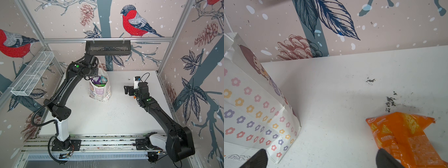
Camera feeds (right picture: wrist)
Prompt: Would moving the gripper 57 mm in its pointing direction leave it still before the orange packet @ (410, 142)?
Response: Yes.

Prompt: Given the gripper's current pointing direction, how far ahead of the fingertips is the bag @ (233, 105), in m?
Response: 0.091 m.

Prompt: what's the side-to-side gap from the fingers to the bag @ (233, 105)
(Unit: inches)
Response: Left 5.6 in.

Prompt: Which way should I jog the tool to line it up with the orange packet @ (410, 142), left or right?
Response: Right.

